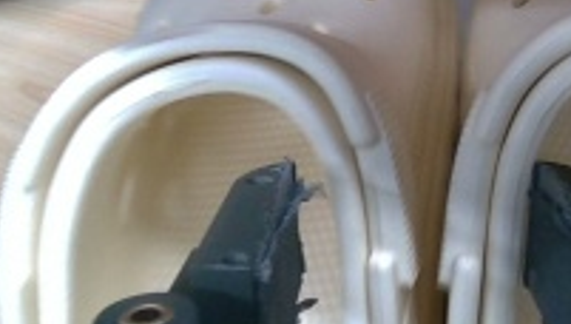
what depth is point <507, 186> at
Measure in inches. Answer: Its depth is about 3.5 inches.
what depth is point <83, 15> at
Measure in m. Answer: About 0.326 metres.
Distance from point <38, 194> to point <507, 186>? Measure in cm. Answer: ~8.6 centimetres
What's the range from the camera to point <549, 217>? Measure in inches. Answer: The depth is 3.3 inches.
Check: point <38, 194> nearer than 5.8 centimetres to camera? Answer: Nope.
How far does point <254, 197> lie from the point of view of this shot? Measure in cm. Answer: 9.4 centimetres from the camera.
